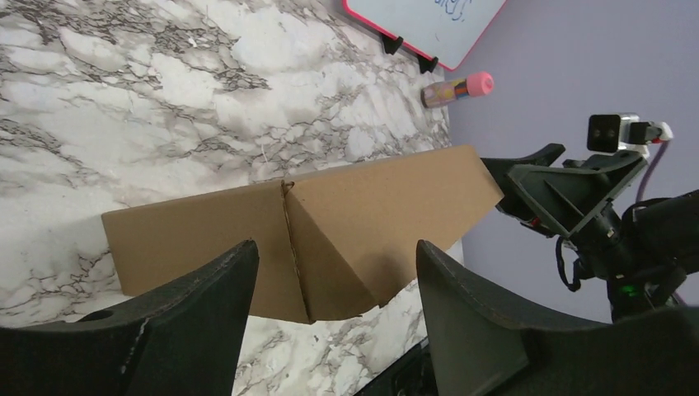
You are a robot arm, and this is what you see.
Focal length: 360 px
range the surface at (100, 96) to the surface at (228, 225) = 17.1 cm
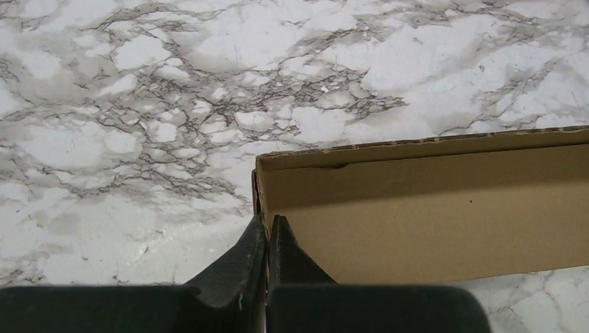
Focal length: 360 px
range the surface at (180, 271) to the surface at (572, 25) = 52.9 cm
